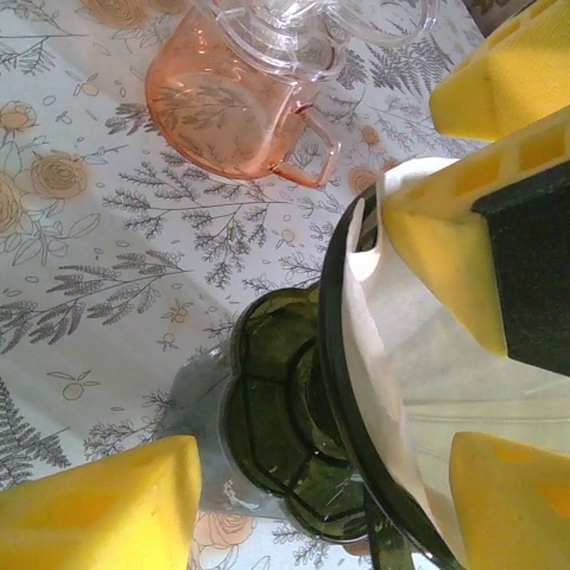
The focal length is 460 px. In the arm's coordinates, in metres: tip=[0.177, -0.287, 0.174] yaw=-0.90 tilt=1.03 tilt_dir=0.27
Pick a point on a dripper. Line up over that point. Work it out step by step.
Dripper: pixel (290, 416)
Going straight down, the gripper lands at: (325, 455)
Offset right in the picture ≈ 0.022 m (measured in the arm's xy plane; from this camera angle, the point appears left of the landing spot)
Offset up in the picture ≈ 0.018 m
Picture right, in the arm's axes = (cos(yaw), sin(yaw)) = (cos(-0.90), sin(-0.90)) = (0.622, -0.783)
Picture up, in the arm's axes = (-sin(yaw), cos(yaw)) = (0.783, 0.622)
Move = offset right × picture right + offset up × picture up = 0.022 × (0.622, -0.783) + 0.018 × (0.783, 0.622) = (0.028, -0.006) m
Target = tip + move = (0.177, -0.287) + (0.028, -0.006) = (0.205, -0.293) m
Distance to move = √(0.028² + (-0.006)²) = 0.029 m
Lined up before moving (within 0.02 m)? 0.029 ≥ 0.02, so no
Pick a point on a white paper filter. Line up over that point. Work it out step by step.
White paper filter: pixel (455, 358)
Going straight down, the gripper lands at: (325, 455)
Offset right in the picture ≈ 0.066 m
Offset up in the picture ≈ 0.036 m
Picture right, in the arm's axes = (cos(yaw), sin(yaw)) = (cos(-0.90), sin(-0.90)) = (0.622, -0.783)
Picture up, in the arm's axes = (-sin(yaw), cos(yaw)) = (0.783, 0.622)
Move = offset right × picture right + offset up × picture up = 0.066 × (0.622, -0.783) + 0.036 × (0.783, 0.622) = (0.069, -0.029) m
Target = tip + move = (0.177, -0.287) + (0.069, -0.029) = (0.246, -0.316) m
Distance to move = √(0.069² + (-0.029)²) = 0.075 m
Lined up before moving (within 0.02 m)? 0.075 ≥ 0.02, so no
